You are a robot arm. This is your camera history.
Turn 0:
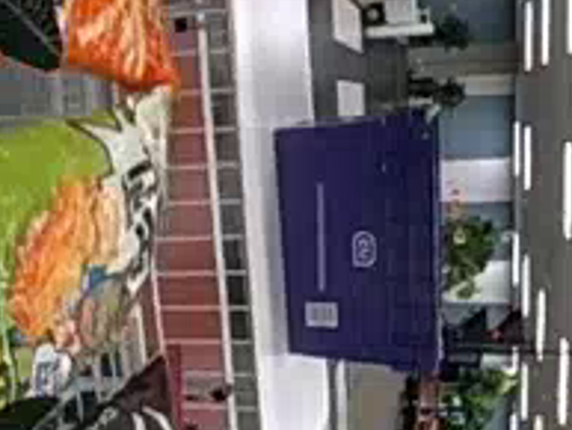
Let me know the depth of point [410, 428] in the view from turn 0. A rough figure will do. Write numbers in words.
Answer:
eight hundred seventy-one centimetres
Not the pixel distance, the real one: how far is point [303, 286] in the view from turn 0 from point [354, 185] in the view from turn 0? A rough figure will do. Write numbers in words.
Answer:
twenty-five centimetres
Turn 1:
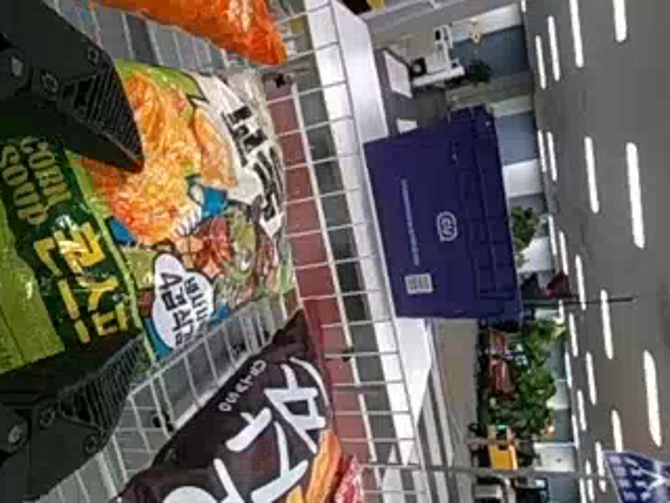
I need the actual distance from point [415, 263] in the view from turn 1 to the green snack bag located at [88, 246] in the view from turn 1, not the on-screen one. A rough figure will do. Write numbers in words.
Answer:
one hundred nine centimetres
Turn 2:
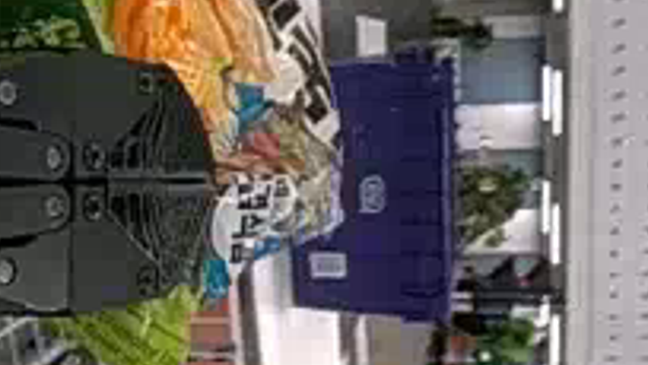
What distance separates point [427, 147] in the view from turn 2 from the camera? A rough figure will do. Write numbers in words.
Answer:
one hundred twenty-nine centimetres
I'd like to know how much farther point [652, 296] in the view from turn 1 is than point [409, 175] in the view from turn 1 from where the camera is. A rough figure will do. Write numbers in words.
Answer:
three hundred ninety-one centimetres
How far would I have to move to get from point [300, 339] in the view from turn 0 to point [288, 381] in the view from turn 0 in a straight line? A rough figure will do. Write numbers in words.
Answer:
ten centimetres
